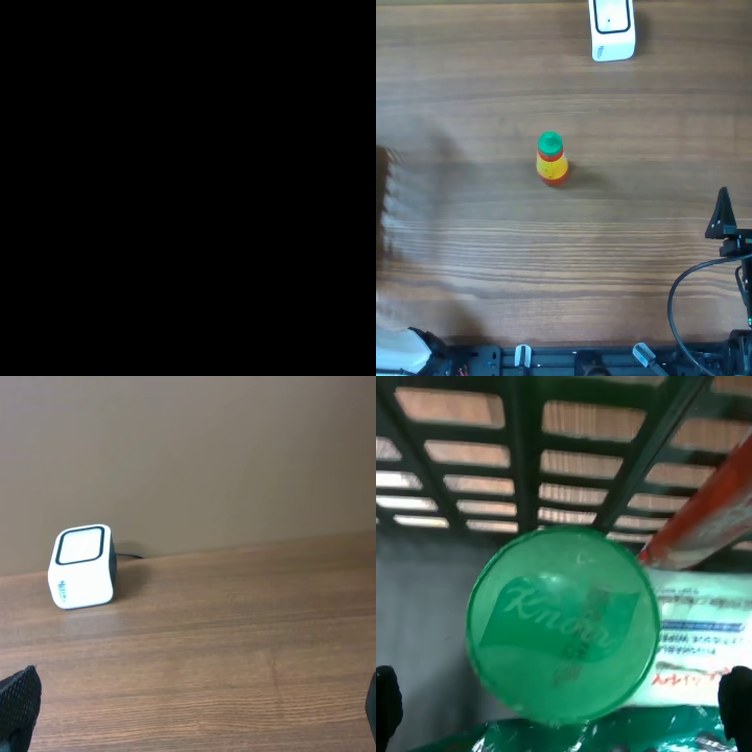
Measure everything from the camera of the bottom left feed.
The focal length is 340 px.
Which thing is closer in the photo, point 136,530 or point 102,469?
point 102,469

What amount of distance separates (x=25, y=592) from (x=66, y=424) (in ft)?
0.939

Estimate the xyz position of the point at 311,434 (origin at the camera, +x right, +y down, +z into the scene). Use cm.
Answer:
(20.2, -21.1, 54.1)

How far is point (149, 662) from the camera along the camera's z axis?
382mm

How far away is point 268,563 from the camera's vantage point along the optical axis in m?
0.553

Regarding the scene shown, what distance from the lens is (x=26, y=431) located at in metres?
0.550

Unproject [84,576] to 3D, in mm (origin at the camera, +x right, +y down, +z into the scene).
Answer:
(-146, 19, 492)

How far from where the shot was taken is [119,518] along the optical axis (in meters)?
0.613

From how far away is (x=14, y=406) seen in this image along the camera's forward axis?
533 mm

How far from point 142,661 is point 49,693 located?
0.101 meters

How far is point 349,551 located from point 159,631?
344 millimetres

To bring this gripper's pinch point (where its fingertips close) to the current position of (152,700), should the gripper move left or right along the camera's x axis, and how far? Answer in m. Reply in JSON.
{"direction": "left", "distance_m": 0.038}

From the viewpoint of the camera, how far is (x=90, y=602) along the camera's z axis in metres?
0.509

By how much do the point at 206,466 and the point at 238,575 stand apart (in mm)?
191

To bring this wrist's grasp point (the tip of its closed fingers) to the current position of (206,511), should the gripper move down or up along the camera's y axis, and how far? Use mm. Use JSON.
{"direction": "up", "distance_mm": 128}

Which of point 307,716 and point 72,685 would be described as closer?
point 307,716

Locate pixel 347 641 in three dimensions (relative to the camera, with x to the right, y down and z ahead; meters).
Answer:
(0.175, 0.085, 0.362)

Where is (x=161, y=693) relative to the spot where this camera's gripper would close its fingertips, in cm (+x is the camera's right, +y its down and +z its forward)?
(-3.0, 9.4, 24.4)

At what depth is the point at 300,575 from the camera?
1.652 ft

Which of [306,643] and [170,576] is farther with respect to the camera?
[170,576]

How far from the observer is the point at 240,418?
532 mm

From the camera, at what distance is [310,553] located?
562 mm

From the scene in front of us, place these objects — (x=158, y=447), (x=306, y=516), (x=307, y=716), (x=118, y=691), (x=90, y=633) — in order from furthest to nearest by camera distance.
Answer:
1. (x=306, y=516)
2. (x=158, y=447)
3. (x=90, y=633)
4. (x=118, y=691)
5. (x=307, y=716)

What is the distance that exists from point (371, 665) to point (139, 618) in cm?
28.5

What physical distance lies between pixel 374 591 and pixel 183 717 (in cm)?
30.2

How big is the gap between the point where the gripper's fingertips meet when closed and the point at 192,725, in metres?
0.231

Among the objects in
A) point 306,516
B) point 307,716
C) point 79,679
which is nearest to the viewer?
point 307,716
